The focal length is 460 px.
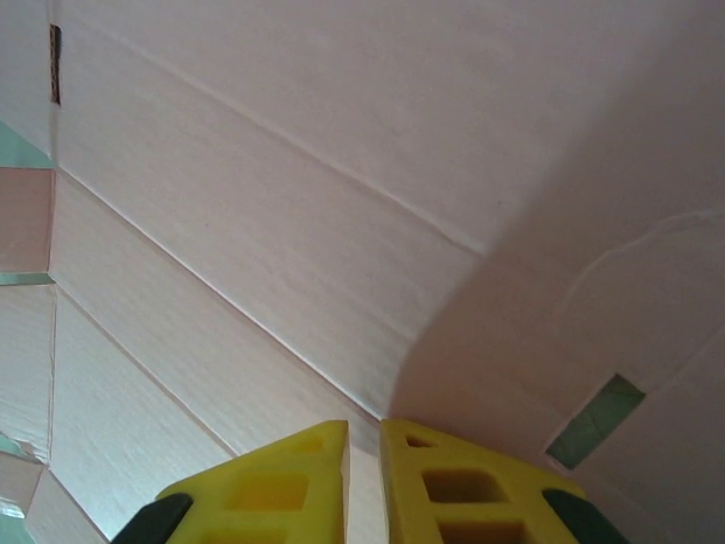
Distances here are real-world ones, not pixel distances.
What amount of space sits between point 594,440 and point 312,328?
0.056 m

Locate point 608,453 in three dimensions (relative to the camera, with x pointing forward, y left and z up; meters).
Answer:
(0.073, -0.039, -0.029)

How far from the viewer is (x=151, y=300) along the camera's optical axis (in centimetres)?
12.6

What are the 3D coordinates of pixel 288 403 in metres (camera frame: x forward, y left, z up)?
(0.108, 0.017, -0.031)

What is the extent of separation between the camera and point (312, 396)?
0.104 m

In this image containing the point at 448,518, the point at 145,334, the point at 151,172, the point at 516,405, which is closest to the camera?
the point at 448,518

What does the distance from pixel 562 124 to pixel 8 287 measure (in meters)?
0.198

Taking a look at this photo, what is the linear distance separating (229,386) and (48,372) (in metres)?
0.104

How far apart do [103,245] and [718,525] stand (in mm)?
150

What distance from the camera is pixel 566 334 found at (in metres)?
0.071

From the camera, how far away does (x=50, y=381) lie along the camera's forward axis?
17.5 cm

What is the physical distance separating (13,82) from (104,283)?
0.065m

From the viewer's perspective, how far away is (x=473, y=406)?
8.3 cm

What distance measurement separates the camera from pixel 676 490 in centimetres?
6.9

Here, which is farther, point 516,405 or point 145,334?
point 145,334

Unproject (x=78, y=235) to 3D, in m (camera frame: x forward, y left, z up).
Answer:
(0.137, 0.086, 0.011)

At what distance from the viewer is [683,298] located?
6.2 cm

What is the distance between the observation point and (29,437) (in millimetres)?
202

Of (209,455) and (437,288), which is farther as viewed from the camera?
(209,455)

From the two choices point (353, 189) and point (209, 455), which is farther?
point (209, 455)

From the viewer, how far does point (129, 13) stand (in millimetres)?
102

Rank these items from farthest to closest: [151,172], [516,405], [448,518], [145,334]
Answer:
[145,334] → [151,172] → [516,405] → [448,518]
